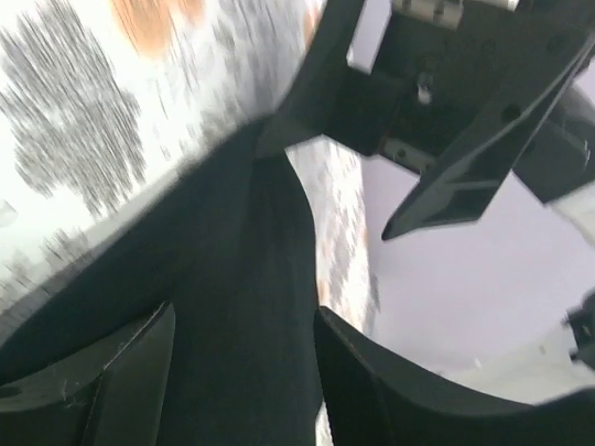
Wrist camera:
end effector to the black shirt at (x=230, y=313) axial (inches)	1.2
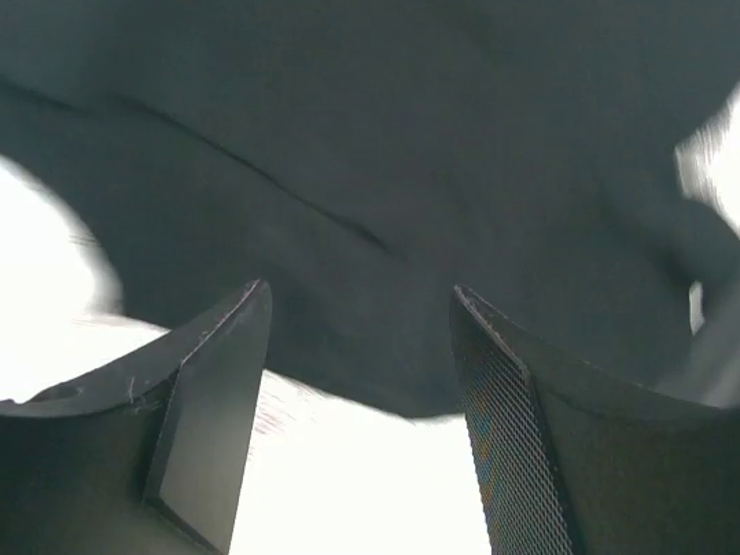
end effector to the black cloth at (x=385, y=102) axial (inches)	5.5
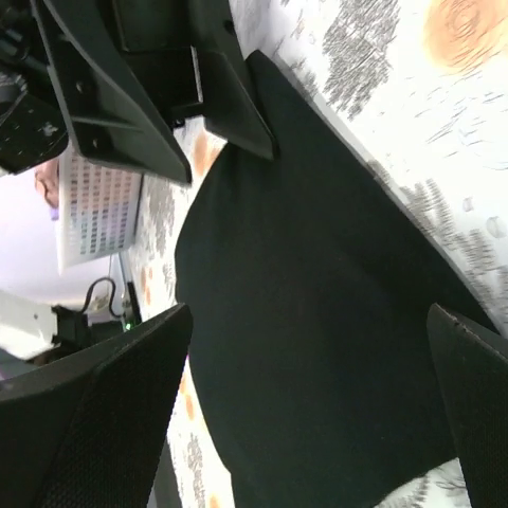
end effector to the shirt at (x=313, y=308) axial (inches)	1.4
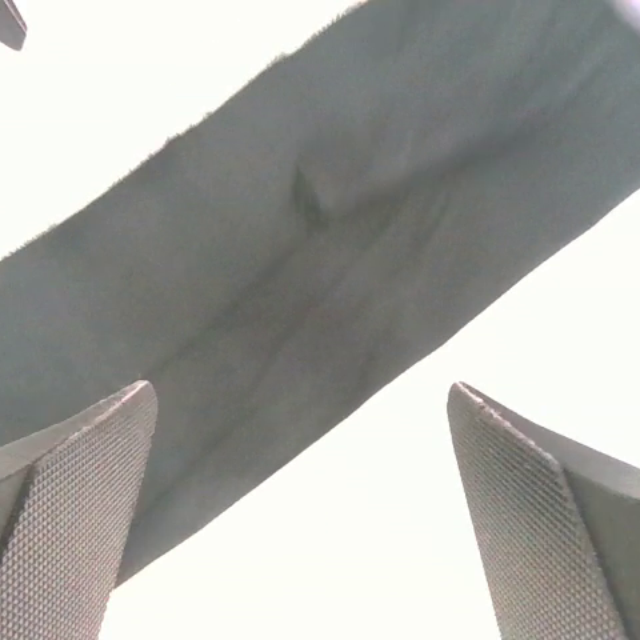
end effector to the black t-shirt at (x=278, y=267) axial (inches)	6.9
